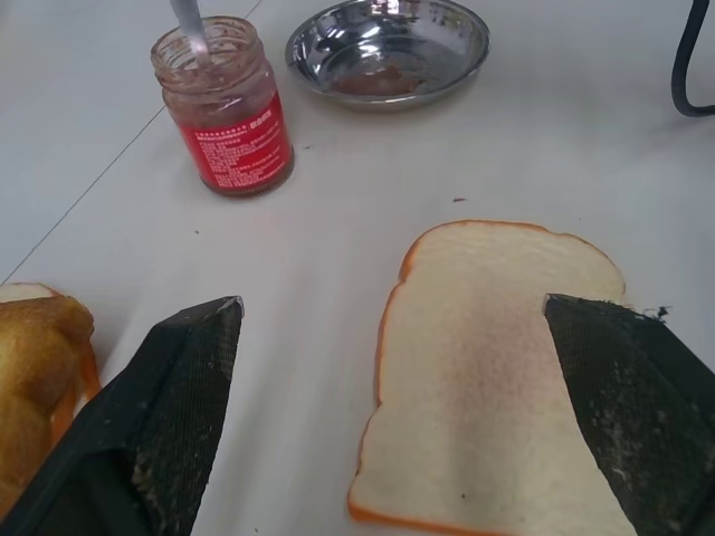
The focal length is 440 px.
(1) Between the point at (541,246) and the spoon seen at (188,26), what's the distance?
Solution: 18.9 centimetres.
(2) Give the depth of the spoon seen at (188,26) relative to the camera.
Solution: 19.6 centimetres.
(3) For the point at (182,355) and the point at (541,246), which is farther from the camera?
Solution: The point at (541,246).
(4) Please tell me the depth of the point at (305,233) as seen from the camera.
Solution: 23.3 centimetres.
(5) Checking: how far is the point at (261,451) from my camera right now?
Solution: 17.0 centimetres.
